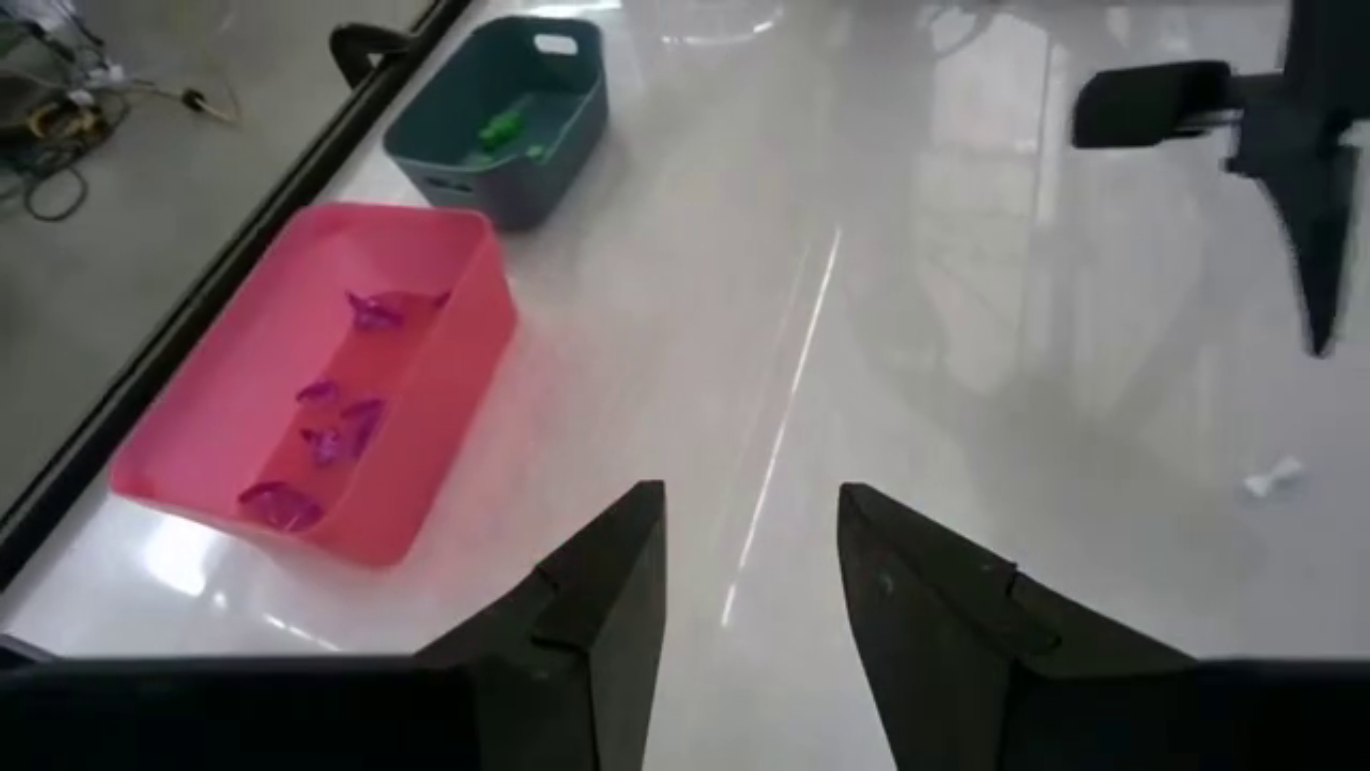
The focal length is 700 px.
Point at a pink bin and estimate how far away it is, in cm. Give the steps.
Pixel: (204, 437)
Endpoints: (253, 530), (400, 206)
Span in pixels = √((400 − 253)² + (530 − 206)²) = 356 px
True span ≈ 18.5 cm
Distance = focal length × true span ÷ span in pixels = 700 × 18.5 ÷ 356 = 36.4 cm
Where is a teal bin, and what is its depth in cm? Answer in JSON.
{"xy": [561, 148], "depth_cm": 43.7}
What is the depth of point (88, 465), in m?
0.391
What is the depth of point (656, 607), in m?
0.090
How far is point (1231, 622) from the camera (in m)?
0.265
